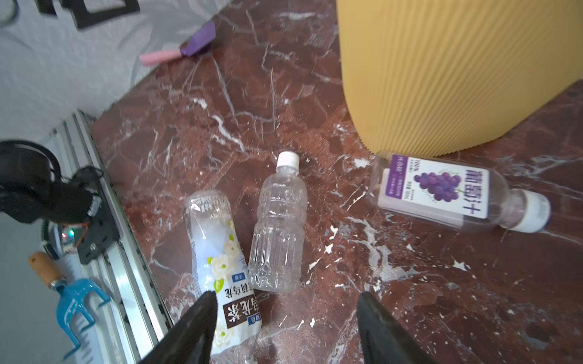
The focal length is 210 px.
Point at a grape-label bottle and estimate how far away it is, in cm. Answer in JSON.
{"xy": [458, 195], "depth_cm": 21.5}
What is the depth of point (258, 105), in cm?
38.8
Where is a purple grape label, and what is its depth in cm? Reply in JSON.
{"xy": [395, 183], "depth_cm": 23.4}
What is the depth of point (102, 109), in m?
0.58
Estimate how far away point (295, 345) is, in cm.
23.8
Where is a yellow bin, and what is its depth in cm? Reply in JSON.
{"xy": [452, 69], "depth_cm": 14.7}
